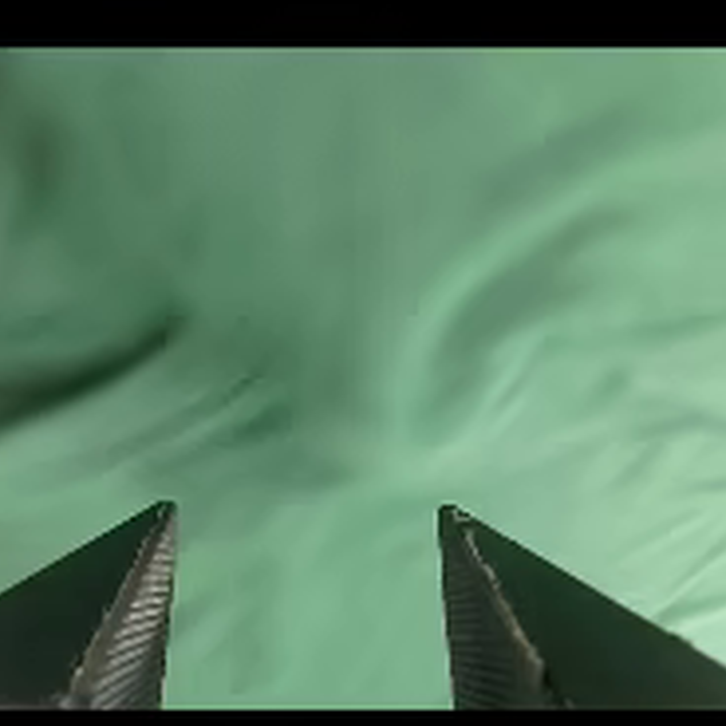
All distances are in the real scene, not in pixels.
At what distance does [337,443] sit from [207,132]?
3.81 inches

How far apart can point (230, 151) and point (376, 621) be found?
0.175m

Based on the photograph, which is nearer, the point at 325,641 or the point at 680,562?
the point at 325,641

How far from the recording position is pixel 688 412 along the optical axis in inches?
13.14

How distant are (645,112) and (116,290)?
13.9 centimetres

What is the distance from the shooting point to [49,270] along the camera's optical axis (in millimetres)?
180

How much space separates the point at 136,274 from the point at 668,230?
0.155 metres

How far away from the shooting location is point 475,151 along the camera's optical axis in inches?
8.68

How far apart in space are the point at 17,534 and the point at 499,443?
142 millimetres

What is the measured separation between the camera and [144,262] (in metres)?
0.190

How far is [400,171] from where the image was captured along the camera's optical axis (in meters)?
0.212

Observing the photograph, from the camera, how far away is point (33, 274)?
179 millimetres

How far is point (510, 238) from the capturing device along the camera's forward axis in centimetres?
24.2

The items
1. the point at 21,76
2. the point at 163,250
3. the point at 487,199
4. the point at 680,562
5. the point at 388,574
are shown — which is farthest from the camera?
the point at 680,562

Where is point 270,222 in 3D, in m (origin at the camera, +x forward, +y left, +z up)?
(0.201, 0.020, 0.030)

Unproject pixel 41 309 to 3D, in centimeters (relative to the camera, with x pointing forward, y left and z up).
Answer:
(18.4, 6.3, 1.0)

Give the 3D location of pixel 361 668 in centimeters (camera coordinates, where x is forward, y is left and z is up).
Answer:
(31.4, 0.1, -10.2)

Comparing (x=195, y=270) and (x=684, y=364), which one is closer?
(x=195, y=270)

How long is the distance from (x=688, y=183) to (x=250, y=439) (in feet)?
0.451

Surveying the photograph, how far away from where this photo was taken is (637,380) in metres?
0.306

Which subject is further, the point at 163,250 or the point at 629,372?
the point at 629,372

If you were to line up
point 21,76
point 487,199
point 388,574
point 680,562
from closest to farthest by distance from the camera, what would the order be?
point 21,76
point 487,199
point 388,574
point 680,562

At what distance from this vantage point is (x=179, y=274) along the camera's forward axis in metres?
0.196
